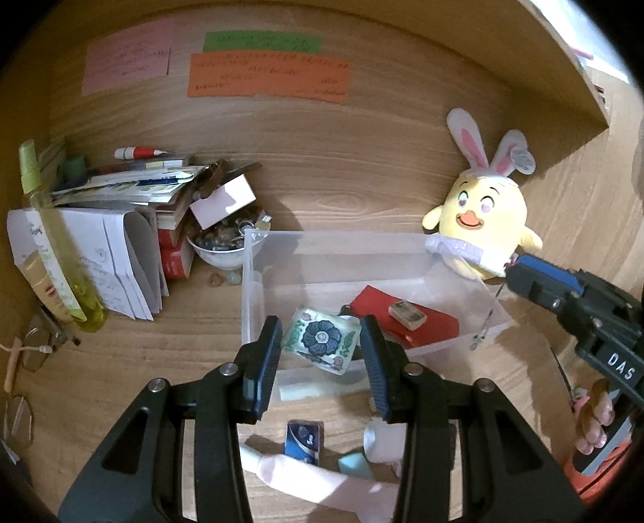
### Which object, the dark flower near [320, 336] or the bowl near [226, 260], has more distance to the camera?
The bowl

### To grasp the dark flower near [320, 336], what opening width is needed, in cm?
1.9 cm

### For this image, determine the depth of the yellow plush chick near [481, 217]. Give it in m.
0.301 m

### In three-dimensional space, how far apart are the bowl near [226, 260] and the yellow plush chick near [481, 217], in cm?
34.9 cm

